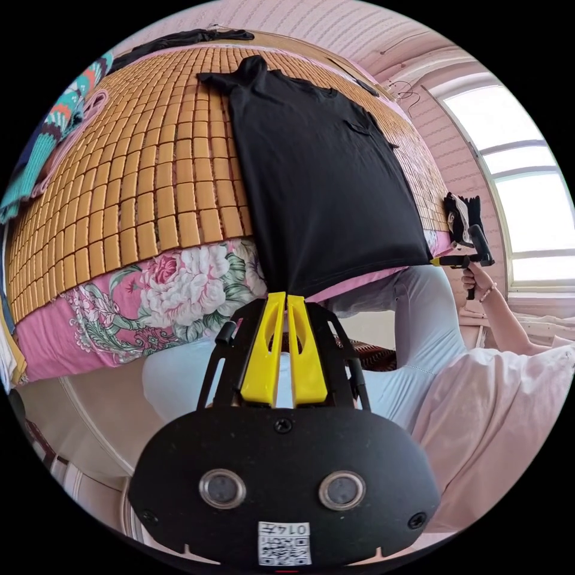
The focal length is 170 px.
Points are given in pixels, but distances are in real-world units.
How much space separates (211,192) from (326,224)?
0.536ft

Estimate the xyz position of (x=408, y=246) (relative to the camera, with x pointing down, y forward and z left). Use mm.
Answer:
(-114, 341, -289)

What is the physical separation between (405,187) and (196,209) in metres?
0.530

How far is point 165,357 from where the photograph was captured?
16.7cm

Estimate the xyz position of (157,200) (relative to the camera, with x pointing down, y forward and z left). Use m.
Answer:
(-0.105, 0.139, 0.150)

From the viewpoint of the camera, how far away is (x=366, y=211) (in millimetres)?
276

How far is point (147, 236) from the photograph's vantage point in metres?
0.136

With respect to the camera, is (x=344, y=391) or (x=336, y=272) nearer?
(x=344, y=391)

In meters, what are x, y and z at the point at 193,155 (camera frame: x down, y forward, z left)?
(-0.178, 0.152, 0.124)

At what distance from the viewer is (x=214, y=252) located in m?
0.175

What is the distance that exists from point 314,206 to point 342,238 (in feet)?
0.220

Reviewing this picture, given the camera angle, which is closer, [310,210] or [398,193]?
[310,210]

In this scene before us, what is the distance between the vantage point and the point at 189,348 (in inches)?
7.14

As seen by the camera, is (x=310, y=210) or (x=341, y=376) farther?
(x=310, y=210)

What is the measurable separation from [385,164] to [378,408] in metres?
0.550

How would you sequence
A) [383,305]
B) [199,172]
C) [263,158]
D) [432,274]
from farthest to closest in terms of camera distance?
[383,305] → [432,274] → [263,158] → [199,172]

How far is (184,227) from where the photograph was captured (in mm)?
153

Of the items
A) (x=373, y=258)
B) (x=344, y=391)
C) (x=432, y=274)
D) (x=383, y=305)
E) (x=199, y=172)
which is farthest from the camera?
(x=383, y=305)

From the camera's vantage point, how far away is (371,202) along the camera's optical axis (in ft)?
0.936

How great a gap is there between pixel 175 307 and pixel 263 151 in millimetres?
243

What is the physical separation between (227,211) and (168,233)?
0.072 m

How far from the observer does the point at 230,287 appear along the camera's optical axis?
185 millimetres

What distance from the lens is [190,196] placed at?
6.10 inches
